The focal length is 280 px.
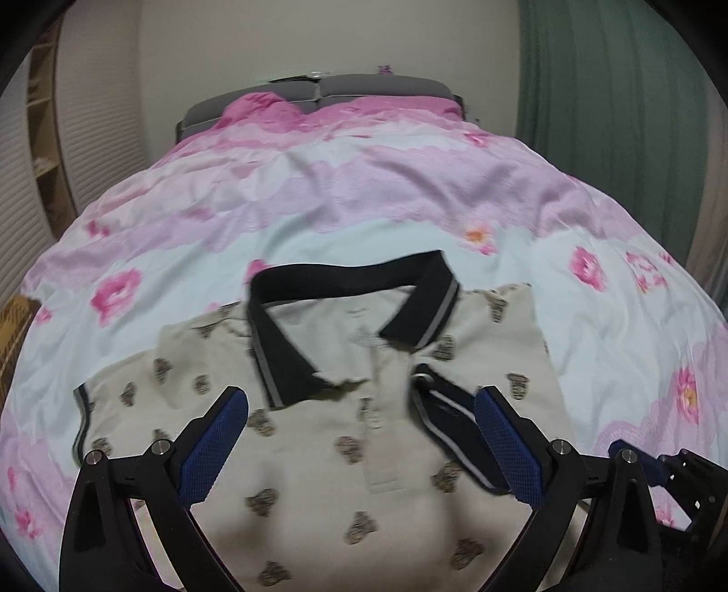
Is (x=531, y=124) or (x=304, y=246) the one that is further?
(x=531, y=124)

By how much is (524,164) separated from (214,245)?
0.431 meters

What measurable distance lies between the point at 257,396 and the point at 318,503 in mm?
88

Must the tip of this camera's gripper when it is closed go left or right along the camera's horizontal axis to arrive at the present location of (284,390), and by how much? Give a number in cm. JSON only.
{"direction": "left", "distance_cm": 5.4}

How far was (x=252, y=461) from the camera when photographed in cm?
15.8

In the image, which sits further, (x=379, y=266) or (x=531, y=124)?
(x=531, y=124)

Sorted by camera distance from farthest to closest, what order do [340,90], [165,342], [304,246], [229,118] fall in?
1. [340,90]
2. [229,118]
3. [304,246]
4. [165,342]

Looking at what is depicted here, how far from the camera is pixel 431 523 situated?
12.5 centimetres

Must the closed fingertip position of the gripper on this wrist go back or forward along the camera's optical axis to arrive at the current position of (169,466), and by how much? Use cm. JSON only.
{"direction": "back", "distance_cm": 7.3}

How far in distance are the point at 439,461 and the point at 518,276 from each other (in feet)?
0.706

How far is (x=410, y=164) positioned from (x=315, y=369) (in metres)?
0.266

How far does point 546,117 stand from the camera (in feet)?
4.157

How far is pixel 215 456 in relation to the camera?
3.02 inches

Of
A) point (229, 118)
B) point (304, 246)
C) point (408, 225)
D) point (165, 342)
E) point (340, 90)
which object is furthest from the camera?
point (340, 90)

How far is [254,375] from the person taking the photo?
196 millimetres

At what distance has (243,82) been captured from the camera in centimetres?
129.6

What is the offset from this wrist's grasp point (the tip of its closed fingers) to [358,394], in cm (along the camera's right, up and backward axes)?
(-0.1, -2.2, -5.4)

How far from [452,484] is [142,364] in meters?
0.263

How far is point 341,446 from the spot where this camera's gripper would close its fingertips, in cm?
6.3

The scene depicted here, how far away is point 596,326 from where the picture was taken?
21.8cm

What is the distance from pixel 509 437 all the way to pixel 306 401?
0.456 feet

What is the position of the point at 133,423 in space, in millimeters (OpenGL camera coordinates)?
(-185, -92, -158)

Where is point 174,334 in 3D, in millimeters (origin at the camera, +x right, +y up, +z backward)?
(-159, -21, -202)

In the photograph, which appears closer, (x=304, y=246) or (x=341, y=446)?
(x=341, y=446)

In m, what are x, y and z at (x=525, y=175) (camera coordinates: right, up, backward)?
(0.234, 0.191, -0.313)

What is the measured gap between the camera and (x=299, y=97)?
1294mm

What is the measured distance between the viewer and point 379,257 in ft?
0.849
